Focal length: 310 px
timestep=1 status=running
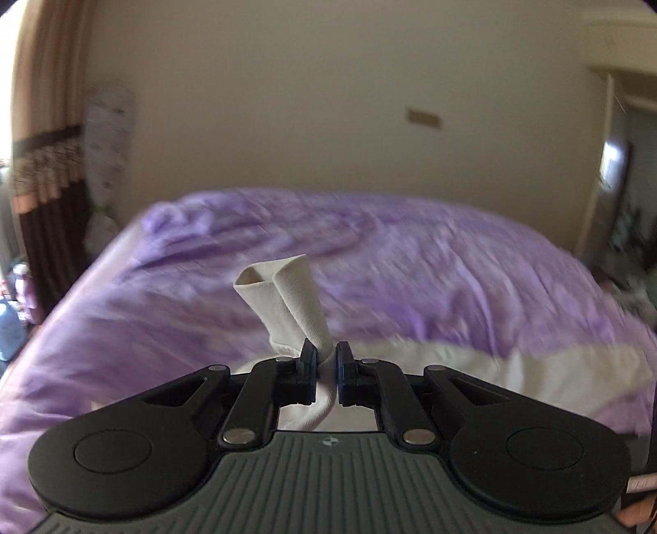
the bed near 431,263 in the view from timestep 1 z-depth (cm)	78
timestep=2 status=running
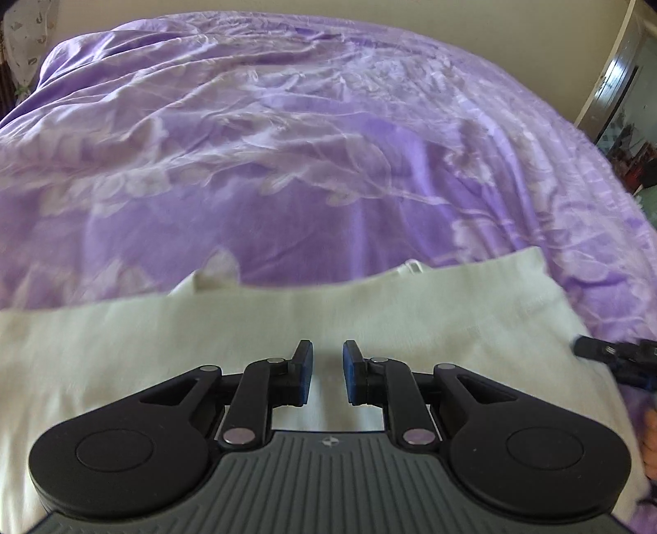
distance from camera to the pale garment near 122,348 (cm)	14
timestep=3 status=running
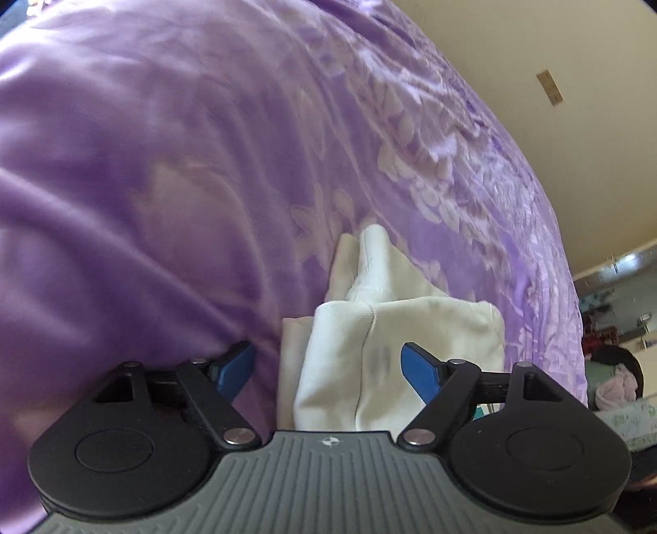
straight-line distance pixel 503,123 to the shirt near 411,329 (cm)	199
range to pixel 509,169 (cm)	80
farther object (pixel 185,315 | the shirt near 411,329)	shirt near 411,329
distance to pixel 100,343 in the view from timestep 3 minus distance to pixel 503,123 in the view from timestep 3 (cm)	-147
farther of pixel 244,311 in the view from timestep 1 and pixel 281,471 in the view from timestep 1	pixel 244,311 in the view from timestep 1
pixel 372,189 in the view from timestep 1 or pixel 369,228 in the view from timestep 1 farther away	pixel 372,189 in the view from timestep 1
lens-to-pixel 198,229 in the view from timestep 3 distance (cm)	11
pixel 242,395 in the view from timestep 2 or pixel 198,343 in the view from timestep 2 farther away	pixel 198,343 in the view from timestep 2
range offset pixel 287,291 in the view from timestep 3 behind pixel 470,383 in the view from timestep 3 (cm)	7
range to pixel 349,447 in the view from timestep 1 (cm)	6
